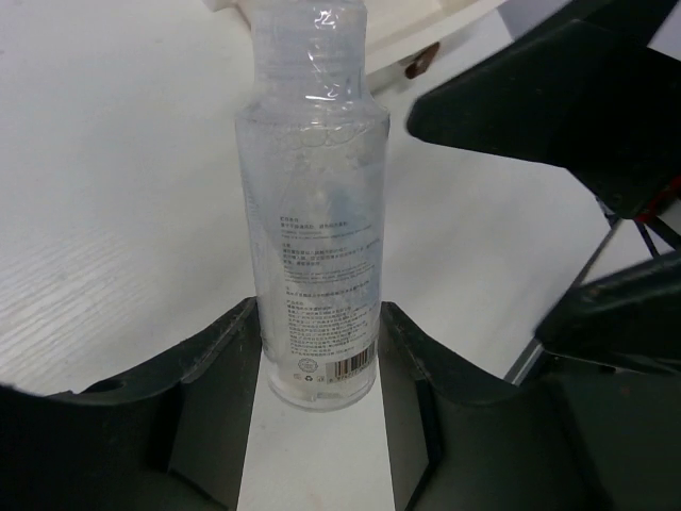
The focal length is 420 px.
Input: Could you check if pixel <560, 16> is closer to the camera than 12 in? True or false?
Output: true
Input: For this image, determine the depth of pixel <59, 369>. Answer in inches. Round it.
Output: 10 in
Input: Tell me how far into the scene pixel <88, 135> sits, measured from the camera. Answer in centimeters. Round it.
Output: 27 cm
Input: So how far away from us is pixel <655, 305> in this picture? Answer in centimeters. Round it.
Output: 7 cm
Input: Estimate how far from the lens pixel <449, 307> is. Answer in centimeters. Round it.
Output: 41 cm
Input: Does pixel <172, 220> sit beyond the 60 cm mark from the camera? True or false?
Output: false
